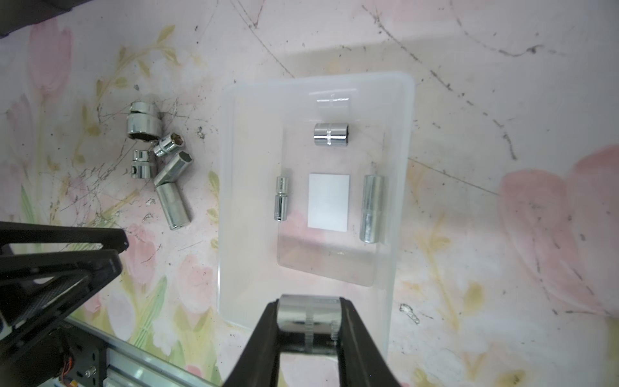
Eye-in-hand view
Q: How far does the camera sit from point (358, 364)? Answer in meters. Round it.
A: About 0.06 m
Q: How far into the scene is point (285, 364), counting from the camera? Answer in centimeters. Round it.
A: About 22 cm
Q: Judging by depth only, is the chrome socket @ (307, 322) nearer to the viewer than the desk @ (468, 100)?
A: Yes
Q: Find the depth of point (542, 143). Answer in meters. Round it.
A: About 0.14 m
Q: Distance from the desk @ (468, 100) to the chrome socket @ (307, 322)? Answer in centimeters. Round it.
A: About 17 cm
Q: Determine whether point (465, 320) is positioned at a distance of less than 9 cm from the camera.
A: No
